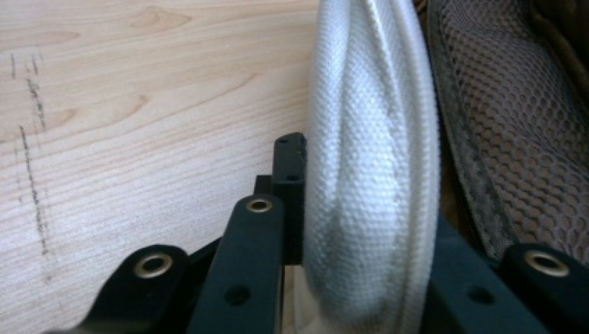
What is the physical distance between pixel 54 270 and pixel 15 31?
138 mm

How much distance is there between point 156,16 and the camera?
7.72 inches

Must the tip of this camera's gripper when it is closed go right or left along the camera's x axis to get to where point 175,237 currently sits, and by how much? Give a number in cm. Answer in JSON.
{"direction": "left", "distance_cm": 6.0}

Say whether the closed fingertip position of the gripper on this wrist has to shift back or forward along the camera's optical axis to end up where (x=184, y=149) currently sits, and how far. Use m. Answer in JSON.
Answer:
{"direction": "forward", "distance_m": 0.037}

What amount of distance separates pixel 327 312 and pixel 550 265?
0.162 ft

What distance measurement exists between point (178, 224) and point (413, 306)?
0.101m

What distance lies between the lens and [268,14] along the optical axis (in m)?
0.228

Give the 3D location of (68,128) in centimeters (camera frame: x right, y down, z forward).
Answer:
(-10.5, -1.8, 14.0)

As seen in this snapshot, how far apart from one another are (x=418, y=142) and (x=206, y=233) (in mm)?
98

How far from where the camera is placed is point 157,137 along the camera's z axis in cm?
14.9

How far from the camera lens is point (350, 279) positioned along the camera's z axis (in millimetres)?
67

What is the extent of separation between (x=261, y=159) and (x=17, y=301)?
10.8cm

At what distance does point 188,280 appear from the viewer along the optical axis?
0.205 feet

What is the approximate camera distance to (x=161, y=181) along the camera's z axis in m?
0.138

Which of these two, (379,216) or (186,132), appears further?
(186,132)

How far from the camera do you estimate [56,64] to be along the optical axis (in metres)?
0.157

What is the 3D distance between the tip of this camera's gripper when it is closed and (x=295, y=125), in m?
0.070

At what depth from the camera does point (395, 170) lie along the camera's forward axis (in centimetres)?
6.5

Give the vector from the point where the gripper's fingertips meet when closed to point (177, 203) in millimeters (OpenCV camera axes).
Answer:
(-62, 10, 22)

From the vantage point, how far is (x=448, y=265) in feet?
0.199

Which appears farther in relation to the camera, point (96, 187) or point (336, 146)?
point (96, 187)

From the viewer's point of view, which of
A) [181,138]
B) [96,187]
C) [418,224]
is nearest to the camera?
[418,224]

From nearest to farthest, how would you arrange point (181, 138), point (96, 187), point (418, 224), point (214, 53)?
point (418, 224)
point (96, 187)
point (181, 138)
point (214, 53)

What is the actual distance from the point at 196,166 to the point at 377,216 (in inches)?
4.14

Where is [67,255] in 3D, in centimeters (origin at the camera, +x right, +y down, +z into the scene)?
(-8.6, 3.4, 11.3)

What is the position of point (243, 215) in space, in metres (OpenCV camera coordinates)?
(-0.012, 0.012, 0.075)

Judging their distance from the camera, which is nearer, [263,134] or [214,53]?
[263,134]
